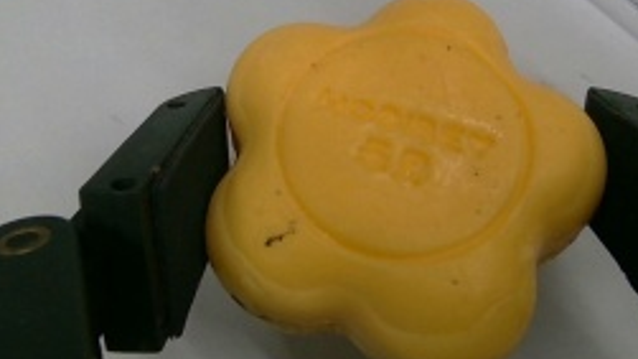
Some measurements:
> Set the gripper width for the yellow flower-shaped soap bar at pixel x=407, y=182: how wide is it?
Around 5.0 cm.
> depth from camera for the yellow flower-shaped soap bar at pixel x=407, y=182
Around 7.0 cm.
